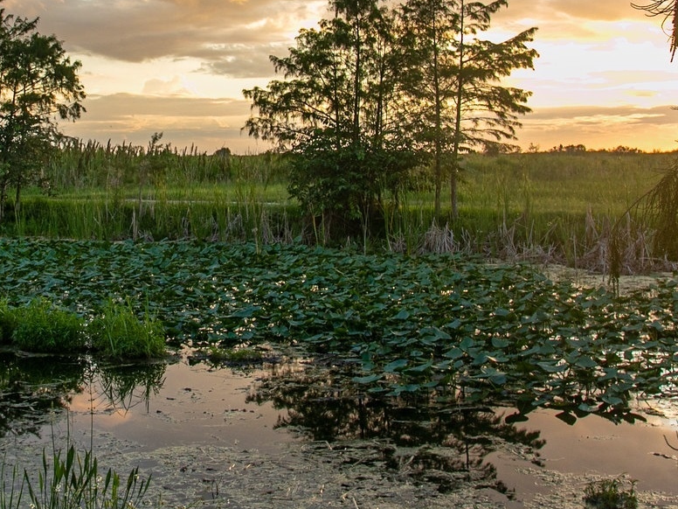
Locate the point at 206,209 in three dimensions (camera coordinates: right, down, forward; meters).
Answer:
(-2.63, -0.88, 17.01)

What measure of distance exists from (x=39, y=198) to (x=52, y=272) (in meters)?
9.20

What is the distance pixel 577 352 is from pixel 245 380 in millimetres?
2661

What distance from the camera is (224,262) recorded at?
12.0 meters

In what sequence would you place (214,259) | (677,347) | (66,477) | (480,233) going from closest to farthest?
(66,477)
(677,347)
(214,259)
(480,233)

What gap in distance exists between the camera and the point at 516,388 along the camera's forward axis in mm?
7265

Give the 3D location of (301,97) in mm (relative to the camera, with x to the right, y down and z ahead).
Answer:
(-730, -2889, 16121)

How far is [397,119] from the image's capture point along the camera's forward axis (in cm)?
1606

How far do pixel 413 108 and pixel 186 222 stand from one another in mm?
4589

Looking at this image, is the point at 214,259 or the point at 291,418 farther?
the point at 214,259

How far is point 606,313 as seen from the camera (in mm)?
9072

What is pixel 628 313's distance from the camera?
9.08 meters

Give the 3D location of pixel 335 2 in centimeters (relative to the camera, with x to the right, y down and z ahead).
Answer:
(-11, -459, 1592)

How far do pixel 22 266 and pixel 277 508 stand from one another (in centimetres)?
755

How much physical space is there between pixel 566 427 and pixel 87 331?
13.7 feet

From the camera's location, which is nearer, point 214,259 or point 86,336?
point 86,336

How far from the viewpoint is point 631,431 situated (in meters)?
6.80

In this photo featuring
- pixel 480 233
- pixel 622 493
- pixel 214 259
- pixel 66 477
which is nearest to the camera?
pixel 66 477

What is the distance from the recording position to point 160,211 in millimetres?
16692

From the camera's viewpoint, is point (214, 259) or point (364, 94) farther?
point (364, 94)

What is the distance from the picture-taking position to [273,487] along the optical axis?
506 centimetres

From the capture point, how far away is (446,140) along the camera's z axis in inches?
620

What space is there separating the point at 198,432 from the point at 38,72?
1468cm
